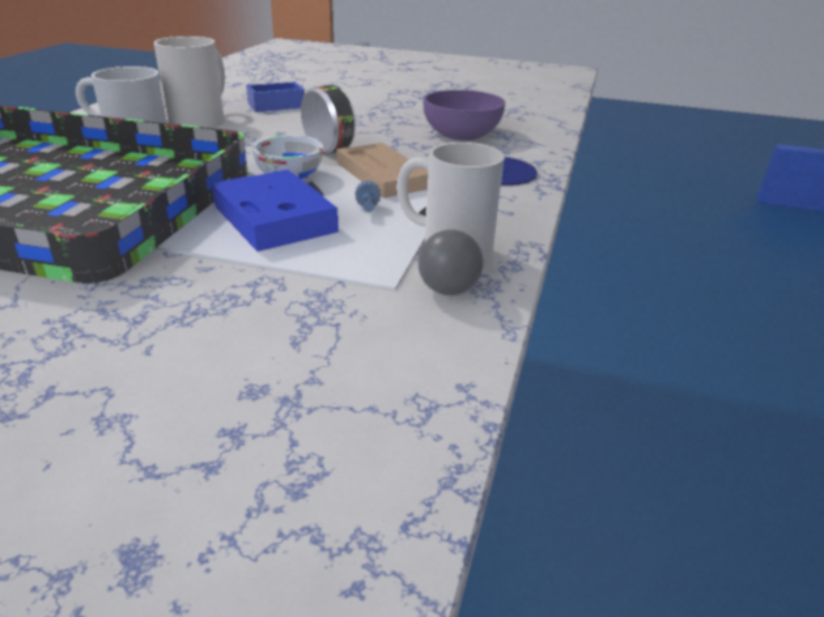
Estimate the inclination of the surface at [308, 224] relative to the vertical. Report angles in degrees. 0
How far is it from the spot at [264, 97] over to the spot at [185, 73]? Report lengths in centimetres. 14.8
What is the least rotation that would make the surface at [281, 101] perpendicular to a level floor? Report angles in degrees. 0
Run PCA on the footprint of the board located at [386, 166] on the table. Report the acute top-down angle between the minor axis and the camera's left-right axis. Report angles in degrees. 32
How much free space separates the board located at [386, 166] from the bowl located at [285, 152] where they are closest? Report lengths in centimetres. 3.1
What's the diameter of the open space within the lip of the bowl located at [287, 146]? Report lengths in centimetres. 7.5
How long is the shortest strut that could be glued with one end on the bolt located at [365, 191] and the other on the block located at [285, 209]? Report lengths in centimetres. 3.7
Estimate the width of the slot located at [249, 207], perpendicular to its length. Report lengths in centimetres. 1.3
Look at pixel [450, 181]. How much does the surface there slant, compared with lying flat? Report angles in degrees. 90
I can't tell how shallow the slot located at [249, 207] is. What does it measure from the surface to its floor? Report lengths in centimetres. 0.4
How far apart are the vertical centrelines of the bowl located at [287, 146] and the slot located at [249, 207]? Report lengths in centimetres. 15.8
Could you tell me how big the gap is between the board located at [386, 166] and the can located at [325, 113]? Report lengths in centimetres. 1.6
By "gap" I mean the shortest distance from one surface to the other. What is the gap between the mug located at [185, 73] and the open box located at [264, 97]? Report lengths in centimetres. 4.0
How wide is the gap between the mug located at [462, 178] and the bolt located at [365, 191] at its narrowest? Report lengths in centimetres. 5.0
